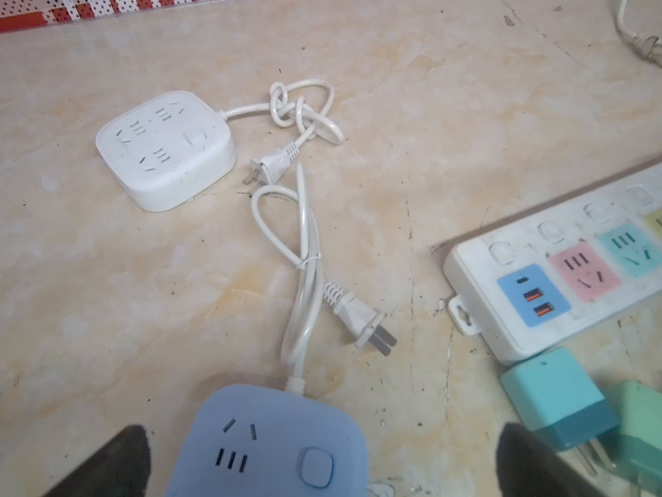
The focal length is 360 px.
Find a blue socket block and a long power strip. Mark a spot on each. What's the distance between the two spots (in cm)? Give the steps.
Blue socket block: at (538, 301), depth ≈ 22.7 cm
Long power strip: at (563, 268), depth ≈ 23.8 cm
Difference in the image plane ≈ 3.0 cm
Depth difference = 23.8 − 22.7 = 1.1 cm
Distance = √(difference in the image plane² + depth difference²) = √(3.0² + 1.1²) = 3.2 cm
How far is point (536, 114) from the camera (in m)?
0.362
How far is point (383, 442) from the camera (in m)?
0.214
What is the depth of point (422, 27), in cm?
44.5
